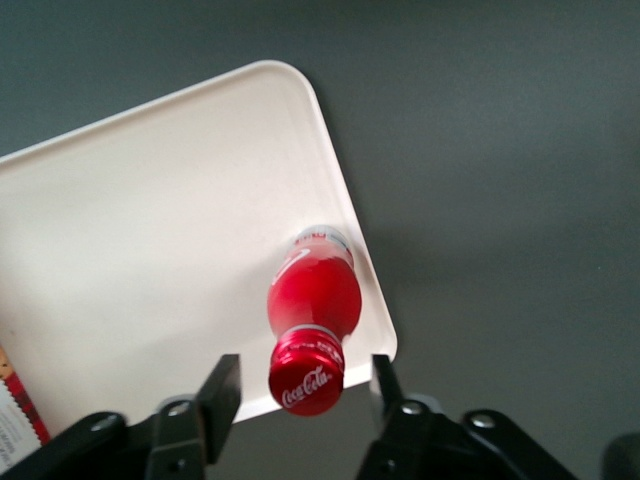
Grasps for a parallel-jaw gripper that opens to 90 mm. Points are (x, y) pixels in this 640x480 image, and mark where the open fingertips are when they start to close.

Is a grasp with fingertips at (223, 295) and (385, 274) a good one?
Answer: No

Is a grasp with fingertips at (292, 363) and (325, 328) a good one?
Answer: No

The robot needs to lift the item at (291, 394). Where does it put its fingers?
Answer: [[250, 344], [364, 348]]

